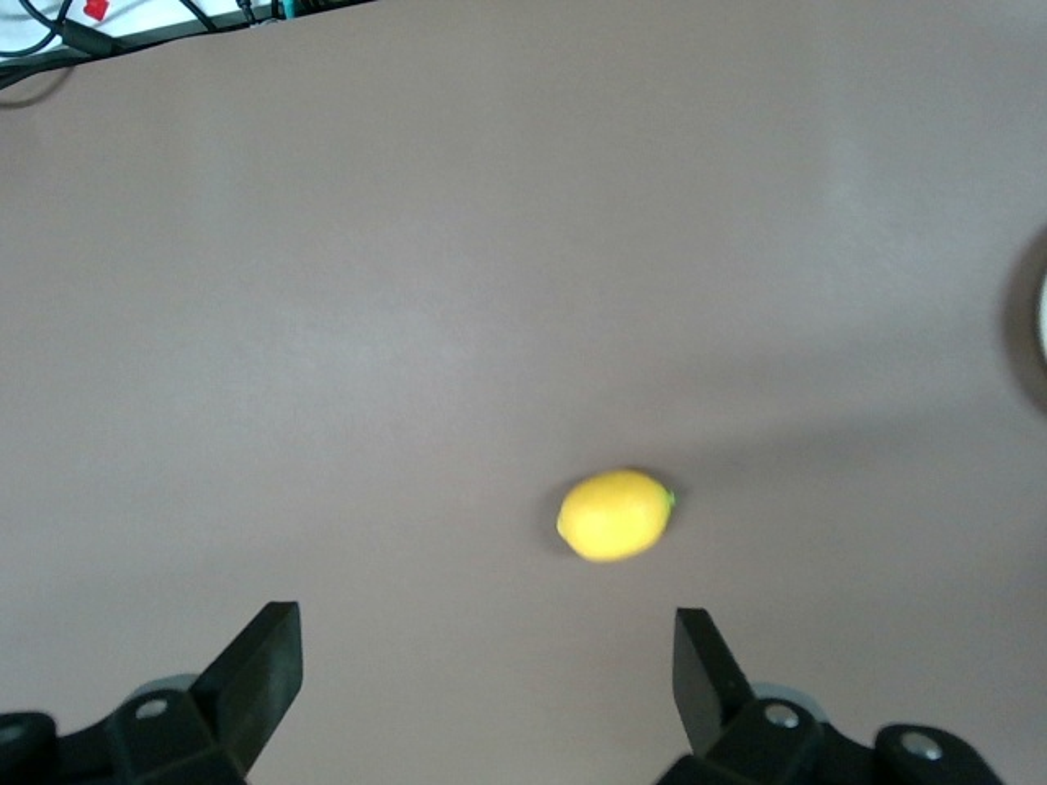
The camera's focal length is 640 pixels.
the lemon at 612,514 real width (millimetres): 81
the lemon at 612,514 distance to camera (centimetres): 48.0
